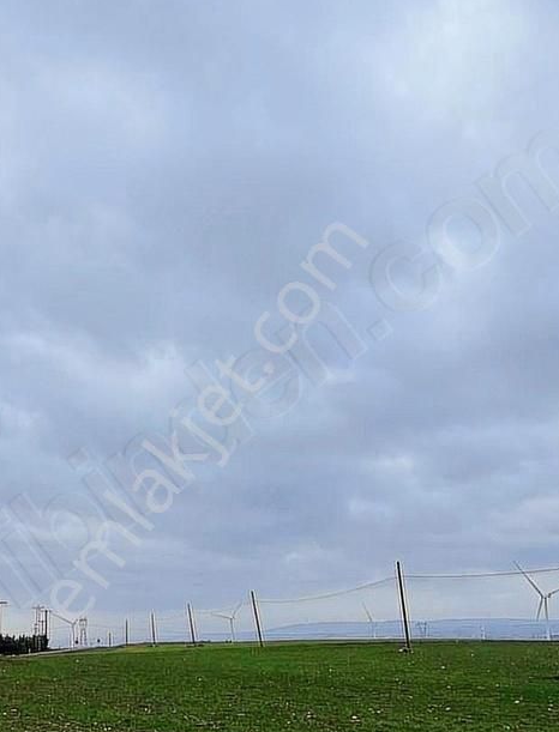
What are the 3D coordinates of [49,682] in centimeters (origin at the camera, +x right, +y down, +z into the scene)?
(-1013, 1409, 4018)

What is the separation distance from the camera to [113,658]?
75931 mm

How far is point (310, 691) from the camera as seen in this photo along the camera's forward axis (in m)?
31.3

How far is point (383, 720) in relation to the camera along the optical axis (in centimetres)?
2147

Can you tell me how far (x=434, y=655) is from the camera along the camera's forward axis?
56.4m

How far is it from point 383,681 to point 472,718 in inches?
548

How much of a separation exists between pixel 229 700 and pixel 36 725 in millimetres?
8090

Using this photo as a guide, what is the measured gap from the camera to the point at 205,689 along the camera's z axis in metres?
33.0

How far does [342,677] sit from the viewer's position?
126 ft

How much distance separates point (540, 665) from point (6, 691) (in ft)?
79.0

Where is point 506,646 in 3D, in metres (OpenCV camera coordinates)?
(17.24, 21.65, 71.59)

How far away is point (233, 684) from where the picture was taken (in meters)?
35.6

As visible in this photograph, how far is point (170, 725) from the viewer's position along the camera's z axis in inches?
840

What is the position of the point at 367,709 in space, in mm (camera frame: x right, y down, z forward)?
(2291, 9069, 24202)

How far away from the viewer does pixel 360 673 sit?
133ft

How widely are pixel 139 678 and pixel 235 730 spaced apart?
2258cm
